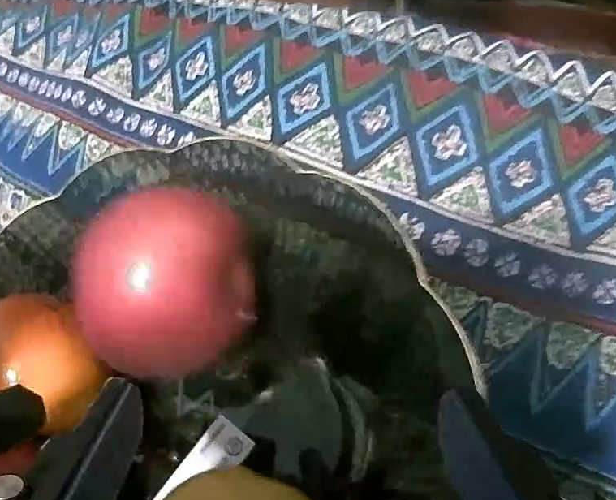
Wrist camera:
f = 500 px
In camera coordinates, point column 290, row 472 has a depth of 17.7 cm.
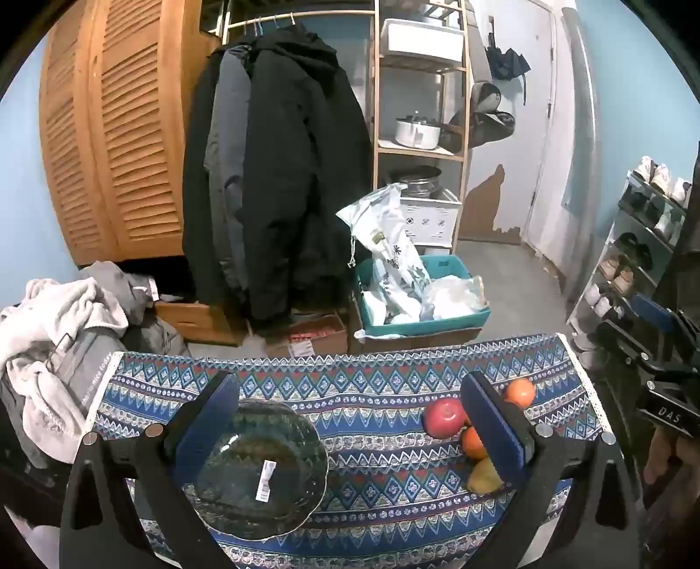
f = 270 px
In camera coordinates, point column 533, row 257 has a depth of 162.2 cm.
